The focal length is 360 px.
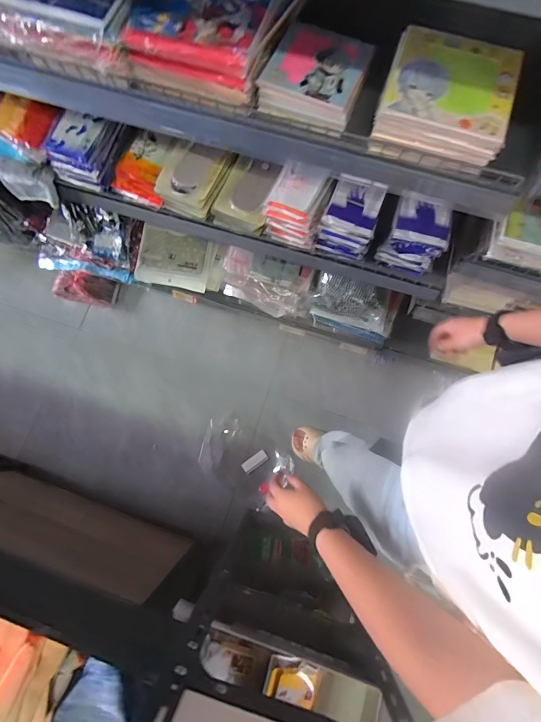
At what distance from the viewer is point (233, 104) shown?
56.5 centimetres

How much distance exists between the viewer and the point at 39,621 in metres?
0.47

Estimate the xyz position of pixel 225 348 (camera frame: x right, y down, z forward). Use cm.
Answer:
(-17.5, -4.7, 140.3)

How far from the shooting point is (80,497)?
1.18 metres

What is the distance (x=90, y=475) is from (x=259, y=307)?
828 mm

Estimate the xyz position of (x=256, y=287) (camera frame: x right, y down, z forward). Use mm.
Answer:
(-42, -224, 1105)

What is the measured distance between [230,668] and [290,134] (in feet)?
2.79

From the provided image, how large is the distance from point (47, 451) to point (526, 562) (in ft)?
4.72

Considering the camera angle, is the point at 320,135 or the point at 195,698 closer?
the point at 195,698

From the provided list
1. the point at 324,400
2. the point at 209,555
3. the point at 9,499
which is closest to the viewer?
the point at 9,499

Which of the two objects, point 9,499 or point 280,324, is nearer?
point 9,499

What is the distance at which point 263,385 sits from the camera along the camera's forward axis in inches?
54.96

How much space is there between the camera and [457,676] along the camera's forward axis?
0.25 meters

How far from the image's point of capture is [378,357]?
1.37 m

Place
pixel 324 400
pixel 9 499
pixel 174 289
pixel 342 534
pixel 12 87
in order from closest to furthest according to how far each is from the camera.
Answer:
1. pixel 342 534
2. pixel 12 87
3. pixel 9 499
4. pixel 174 289
5. pixel 324 400

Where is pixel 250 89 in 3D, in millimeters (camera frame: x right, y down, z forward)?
(-30, -408, 546)

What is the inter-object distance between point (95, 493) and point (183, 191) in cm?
102.1

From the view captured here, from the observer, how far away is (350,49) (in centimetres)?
56.9

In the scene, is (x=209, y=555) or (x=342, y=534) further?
(x=209, y=555)

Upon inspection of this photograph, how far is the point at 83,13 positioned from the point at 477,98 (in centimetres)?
55.8

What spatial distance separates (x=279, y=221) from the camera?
0.75 meters

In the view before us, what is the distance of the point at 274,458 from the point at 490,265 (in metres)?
0.91

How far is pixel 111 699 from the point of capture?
45.7 cm
